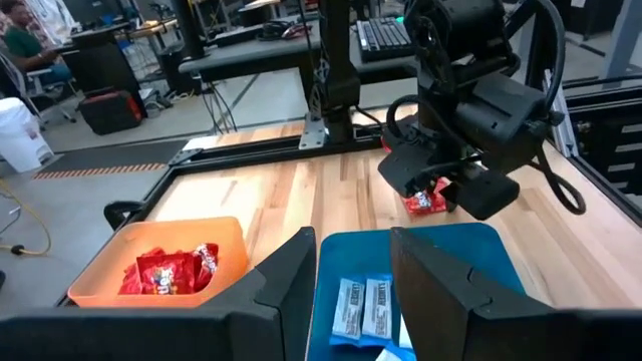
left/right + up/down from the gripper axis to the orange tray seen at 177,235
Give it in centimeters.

22.0 centimeters to the left; 17.1 centimeters down

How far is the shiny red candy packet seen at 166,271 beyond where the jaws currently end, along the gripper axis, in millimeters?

235 millimeters

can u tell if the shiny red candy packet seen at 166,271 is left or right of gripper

Left

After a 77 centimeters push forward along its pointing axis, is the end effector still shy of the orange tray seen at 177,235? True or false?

False

